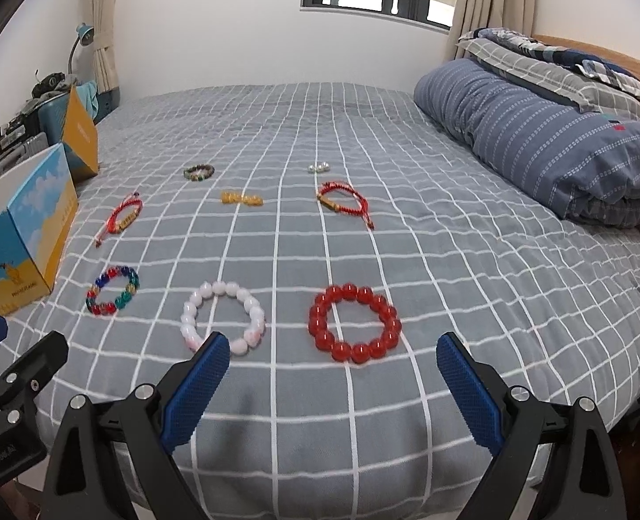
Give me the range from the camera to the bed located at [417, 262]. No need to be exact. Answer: 262 mm
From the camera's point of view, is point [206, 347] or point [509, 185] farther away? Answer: point [509, 185]
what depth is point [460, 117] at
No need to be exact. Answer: 641 mm
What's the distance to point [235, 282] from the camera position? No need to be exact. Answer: 219 mm
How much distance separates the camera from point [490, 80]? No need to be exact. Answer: 528 mm
